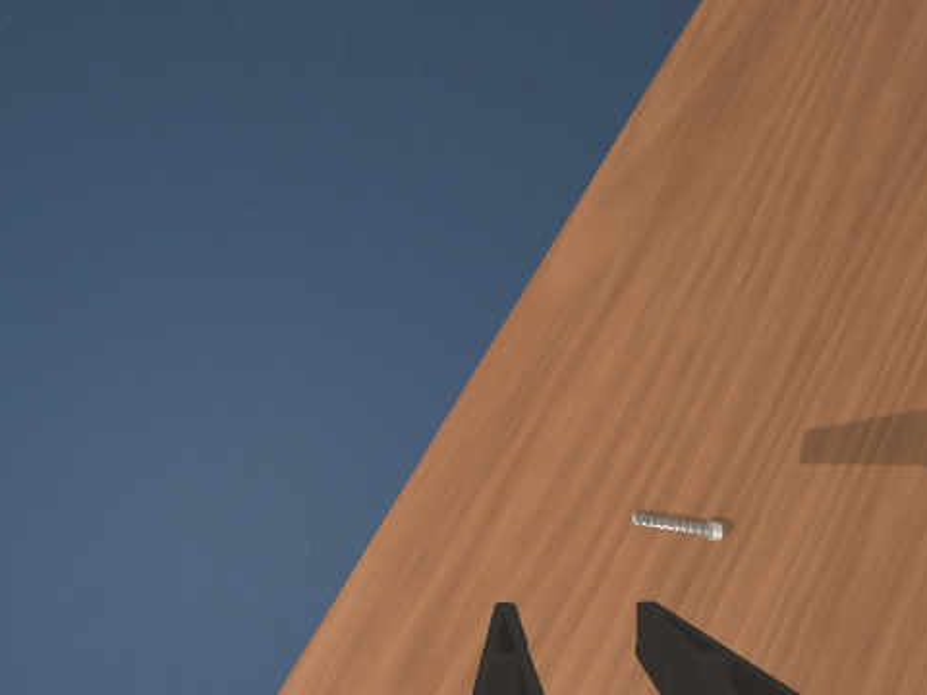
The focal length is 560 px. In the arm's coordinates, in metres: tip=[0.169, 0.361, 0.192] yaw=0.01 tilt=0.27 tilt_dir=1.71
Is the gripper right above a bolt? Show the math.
Bolt: at (694, 528)
Spot straight below the gripper: (508, 551)
Offset right in the picture ≈ 0.077 m
Offset up in the picture ≈ 0.010 m
Picture right, in the arm's axes = (cos(yaw), sin(yaw)) = (cos(0.01), sin(0.01)) = (1.000, 0.010)
Picture up, in the arm's axes = (-sin(yaw), cos(yaw)) = (-0.010, 1.000)
Move = offset right × picture right + offset up × picture up = 0.077 × (1.000, 0.010) + 0.010 × (-0.010, 1.000) = (0.077, 0.011) m
Target = tip + move = (0.169, 0.361) + (0.077, 0.011) = (0.246, 0.372) m
Distance to move = √(0.077² + 0.011²) = 0.078 m
Lined up (within 0.02 m)? 0.078 ≥ 0.02, so no
